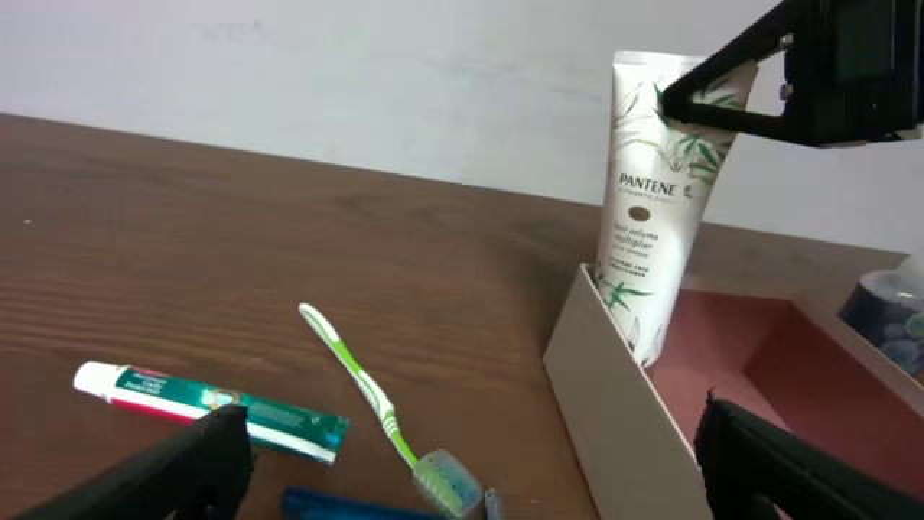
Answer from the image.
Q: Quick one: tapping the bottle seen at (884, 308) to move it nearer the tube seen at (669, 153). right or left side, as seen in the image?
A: right
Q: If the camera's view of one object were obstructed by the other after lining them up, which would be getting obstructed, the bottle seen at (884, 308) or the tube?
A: the bottle
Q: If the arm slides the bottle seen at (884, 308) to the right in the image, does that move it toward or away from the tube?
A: away from
